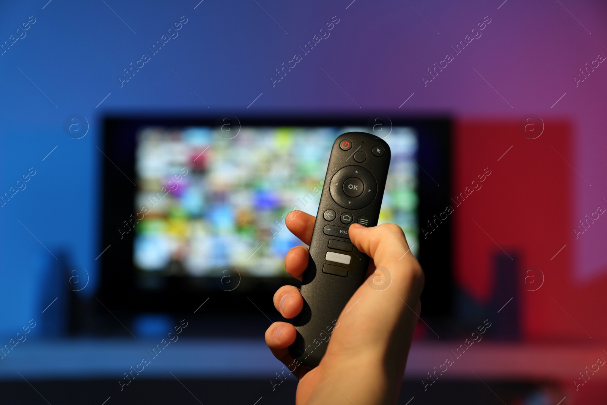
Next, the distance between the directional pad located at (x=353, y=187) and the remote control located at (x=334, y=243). 36 mm
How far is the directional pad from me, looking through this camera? 285 mm
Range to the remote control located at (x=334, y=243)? 277 mm
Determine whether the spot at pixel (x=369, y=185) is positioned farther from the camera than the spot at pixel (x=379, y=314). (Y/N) Y
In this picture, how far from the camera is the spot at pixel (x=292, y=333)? 261 mm
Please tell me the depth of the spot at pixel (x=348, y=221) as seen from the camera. 280 mm
